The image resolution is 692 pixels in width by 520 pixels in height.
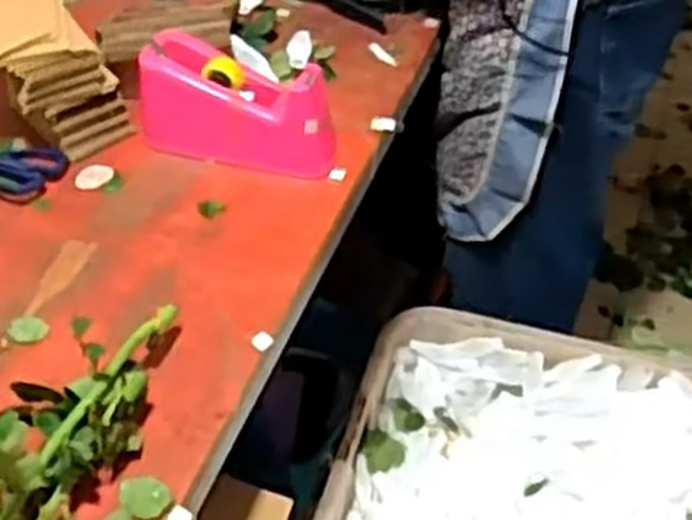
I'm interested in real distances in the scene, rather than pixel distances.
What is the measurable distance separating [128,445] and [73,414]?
0.169 ft

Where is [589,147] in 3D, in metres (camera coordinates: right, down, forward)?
(0.306, -0.144, 1.355)

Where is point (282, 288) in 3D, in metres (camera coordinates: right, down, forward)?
(-0.059, 0.025, 0.950)

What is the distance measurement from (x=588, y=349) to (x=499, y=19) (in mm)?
519

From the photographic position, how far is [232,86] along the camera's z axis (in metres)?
1.039

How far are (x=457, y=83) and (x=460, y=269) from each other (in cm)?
32.7

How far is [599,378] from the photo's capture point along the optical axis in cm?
146.1

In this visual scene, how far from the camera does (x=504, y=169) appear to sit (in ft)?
4.476

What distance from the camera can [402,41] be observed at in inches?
48.47

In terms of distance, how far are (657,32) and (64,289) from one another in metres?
0.774

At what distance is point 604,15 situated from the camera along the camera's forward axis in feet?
3.999

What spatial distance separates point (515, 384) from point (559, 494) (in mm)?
176

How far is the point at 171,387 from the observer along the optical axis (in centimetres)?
87.1

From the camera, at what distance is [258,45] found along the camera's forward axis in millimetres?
1205

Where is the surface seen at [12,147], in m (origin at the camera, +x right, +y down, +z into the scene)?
(-0.357, -0.120, 1.085)

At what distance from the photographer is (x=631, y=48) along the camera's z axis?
4.203 feet

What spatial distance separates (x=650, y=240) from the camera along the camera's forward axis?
7.150ft
